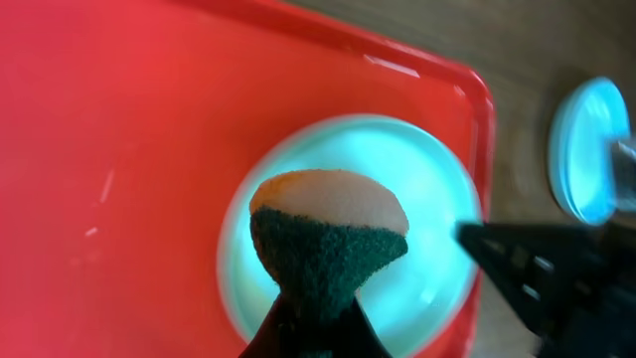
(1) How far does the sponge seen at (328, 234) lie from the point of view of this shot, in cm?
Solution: approx. 7cm
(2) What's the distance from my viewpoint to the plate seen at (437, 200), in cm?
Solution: approx. 25cm
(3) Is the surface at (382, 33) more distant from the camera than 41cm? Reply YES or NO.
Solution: NO
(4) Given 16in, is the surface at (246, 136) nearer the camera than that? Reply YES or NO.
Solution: YES
